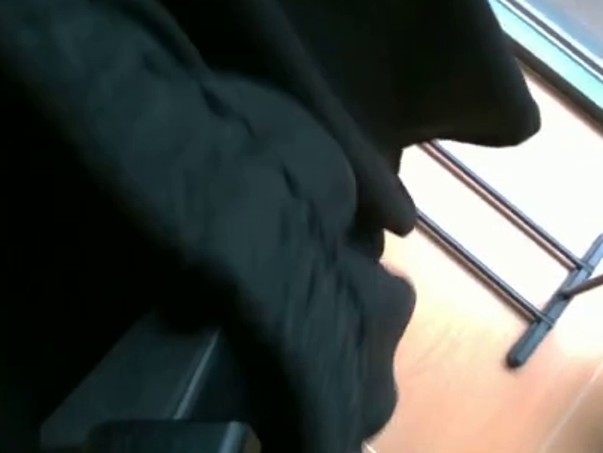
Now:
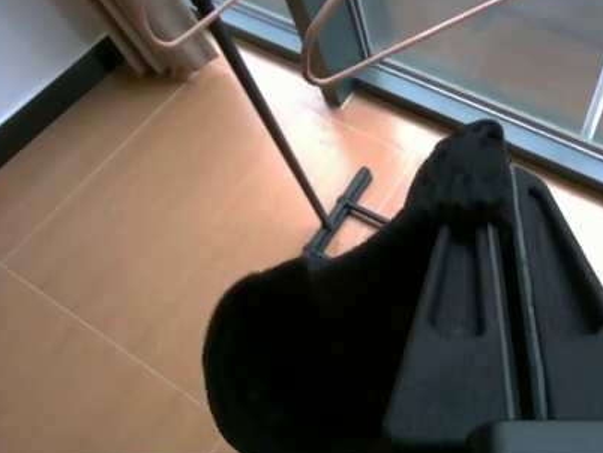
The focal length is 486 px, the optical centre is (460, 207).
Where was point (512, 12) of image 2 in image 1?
out of view
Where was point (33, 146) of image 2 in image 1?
out of view
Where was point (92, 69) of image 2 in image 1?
out of view
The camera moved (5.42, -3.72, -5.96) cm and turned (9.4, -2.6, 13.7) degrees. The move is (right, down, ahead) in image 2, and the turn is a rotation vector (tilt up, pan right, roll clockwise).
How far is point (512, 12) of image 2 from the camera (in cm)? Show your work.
Match in image 1: out of view, so can't triangulate
Depth by eye ≈ 111.9 cm
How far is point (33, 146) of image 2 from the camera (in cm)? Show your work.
Match in image 1: out of view, so can't triangulate
Depth by eye ≈ 145.5 cm
